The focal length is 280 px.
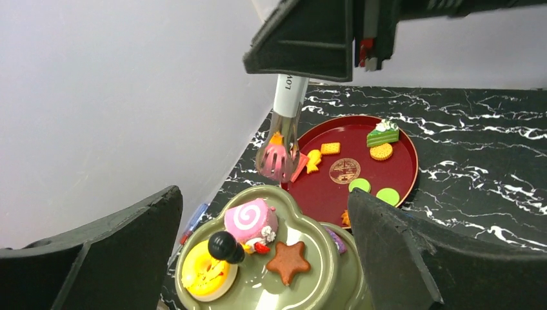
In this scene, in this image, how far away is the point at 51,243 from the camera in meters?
0.074

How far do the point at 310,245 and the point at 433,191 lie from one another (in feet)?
1.151

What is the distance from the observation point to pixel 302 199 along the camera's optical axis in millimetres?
641

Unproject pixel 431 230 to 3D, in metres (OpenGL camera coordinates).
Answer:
(0.051, -0.023, -0.086)

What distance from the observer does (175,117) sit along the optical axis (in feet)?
2.220

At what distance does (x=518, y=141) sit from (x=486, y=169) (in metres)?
0.085

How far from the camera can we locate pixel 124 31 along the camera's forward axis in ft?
1.859

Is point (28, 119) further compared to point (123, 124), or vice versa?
point (123, 124)

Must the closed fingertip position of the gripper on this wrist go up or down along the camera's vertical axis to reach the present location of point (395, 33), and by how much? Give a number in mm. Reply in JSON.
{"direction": "up", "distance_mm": 88}

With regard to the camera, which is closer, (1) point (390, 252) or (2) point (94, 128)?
(1) point (390, 252)

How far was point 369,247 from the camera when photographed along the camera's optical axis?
0.386 ft

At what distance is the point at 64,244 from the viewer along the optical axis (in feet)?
0.237

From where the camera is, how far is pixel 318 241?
1.000ft

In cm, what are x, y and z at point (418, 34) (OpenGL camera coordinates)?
(33.9, 27.7, -62.2)

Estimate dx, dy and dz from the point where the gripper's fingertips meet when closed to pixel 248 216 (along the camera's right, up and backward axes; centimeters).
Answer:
(-2.2, -5.2, -18.0)

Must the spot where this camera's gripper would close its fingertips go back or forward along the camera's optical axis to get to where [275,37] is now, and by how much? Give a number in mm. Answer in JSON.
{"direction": "forward", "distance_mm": 38}

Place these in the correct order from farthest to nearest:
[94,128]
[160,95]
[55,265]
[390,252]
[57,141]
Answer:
[160,95] → [94,128] → [57,141] → [390,252] → [55,265]

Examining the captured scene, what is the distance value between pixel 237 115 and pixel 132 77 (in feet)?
0.990

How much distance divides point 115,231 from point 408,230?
92 mm

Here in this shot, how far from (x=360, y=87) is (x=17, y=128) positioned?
30.39 inches

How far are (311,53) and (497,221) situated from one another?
479 millimetres

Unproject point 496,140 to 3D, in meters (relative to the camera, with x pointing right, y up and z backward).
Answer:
(0.446, 0.034, -0.538)

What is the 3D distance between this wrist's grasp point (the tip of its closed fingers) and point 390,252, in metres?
0.071

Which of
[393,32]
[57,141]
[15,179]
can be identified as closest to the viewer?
[393,32]

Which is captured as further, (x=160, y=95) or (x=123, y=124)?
(x=160, y=95)

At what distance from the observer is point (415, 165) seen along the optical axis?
558mm

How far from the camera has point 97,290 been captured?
2.98 inches
